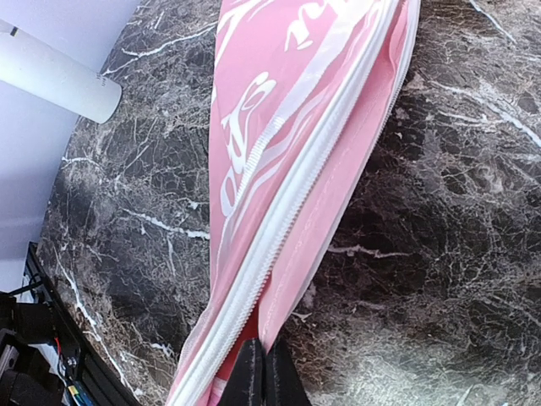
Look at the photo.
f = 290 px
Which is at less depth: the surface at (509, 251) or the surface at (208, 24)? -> the surface at (509, 251)
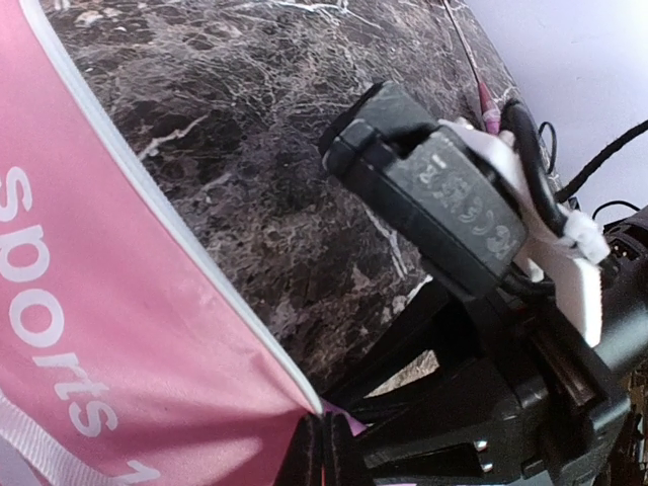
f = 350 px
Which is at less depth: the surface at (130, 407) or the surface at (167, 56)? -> the surface at (130, 407)
